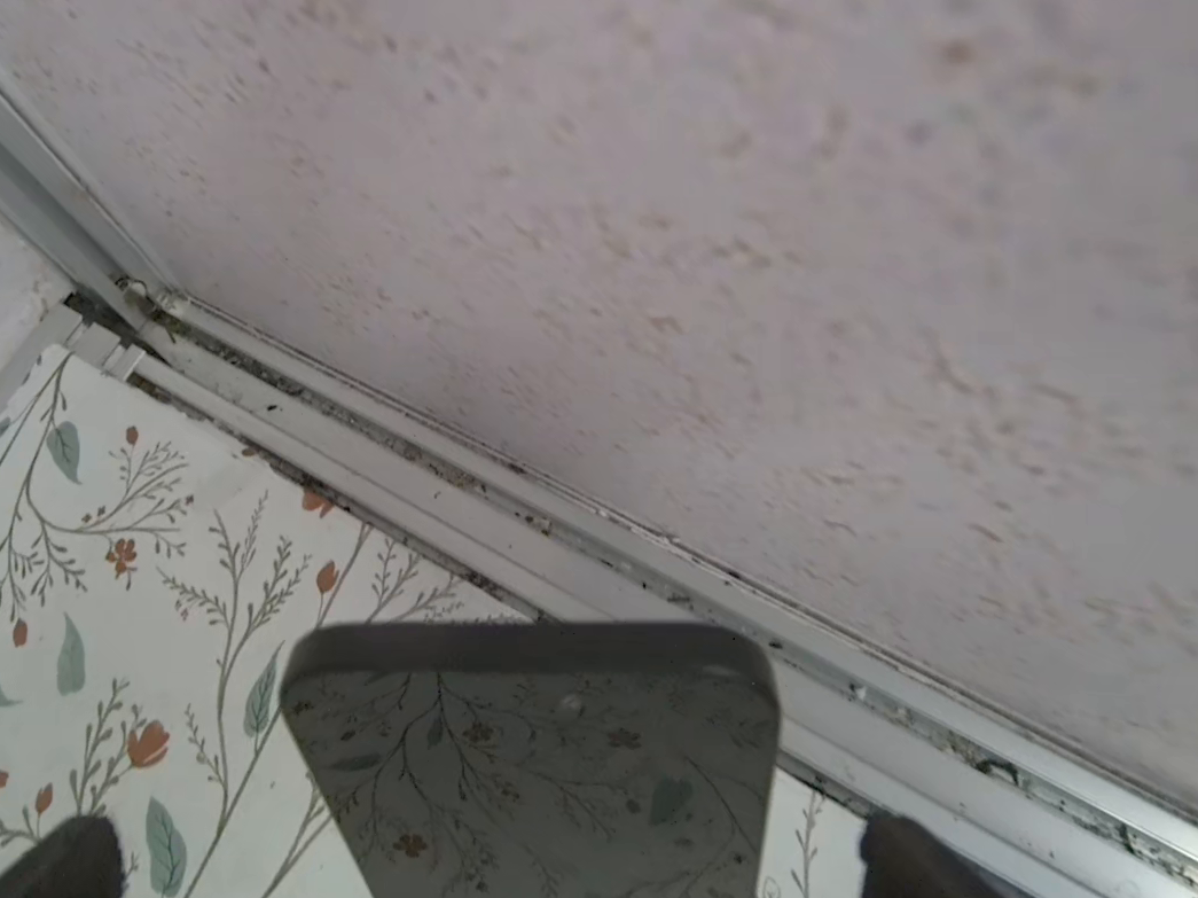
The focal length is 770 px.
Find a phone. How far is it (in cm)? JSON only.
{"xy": [542, 770], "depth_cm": 11.1}
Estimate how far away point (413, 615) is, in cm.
28.7
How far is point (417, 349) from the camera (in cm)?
31.2
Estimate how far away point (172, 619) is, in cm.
30.6
